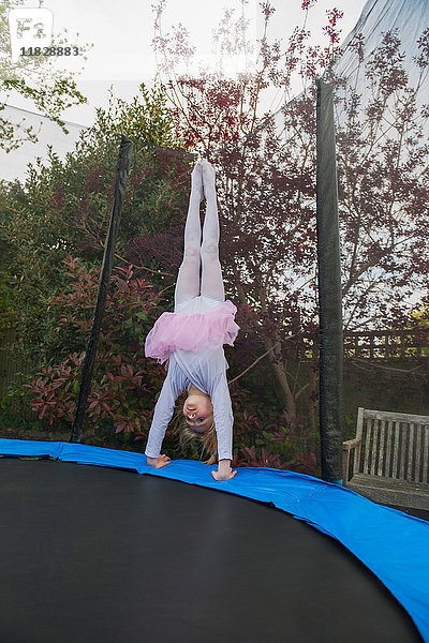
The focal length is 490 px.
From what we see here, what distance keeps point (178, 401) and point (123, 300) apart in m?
0.65

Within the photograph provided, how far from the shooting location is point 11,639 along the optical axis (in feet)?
2.45

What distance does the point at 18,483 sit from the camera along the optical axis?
185 centimetres

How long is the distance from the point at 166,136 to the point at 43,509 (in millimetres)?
3118

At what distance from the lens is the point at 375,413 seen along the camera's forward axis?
2.22m

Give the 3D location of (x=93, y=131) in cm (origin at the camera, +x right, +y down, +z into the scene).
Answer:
(-91, -143, 369)

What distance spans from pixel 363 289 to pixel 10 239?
2491mm

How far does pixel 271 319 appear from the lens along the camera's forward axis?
266 centimetres

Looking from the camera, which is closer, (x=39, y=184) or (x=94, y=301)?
(x=94, y=301)

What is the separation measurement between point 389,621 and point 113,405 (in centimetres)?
221

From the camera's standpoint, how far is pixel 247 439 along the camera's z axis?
296 cm

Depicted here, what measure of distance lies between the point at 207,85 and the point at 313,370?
1.90 meters

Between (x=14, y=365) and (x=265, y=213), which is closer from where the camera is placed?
(x=265, y=213)

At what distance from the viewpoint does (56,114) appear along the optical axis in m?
4.18

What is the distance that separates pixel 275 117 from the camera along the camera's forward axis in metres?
2.74

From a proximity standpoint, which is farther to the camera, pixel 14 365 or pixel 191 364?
pixel 14 365

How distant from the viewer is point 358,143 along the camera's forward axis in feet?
7.86

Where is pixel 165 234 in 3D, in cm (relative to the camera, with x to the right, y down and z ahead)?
(-32, -57, 320)

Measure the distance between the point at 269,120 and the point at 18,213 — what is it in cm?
192

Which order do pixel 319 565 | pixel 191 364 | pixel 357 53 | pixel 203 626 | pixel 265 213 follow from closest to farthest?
pixel 203 626 < pixel 319 565 < pixel 191 364 < pixel 357 53 < pixel 265 213

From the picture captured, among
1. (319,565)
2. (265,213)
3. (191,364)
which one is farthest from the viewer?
(265,213)

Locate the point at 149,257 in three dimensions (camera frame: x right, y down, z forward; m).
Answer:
(-0.43, -0.42, 3.22)

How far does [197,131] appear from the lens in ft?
10.2
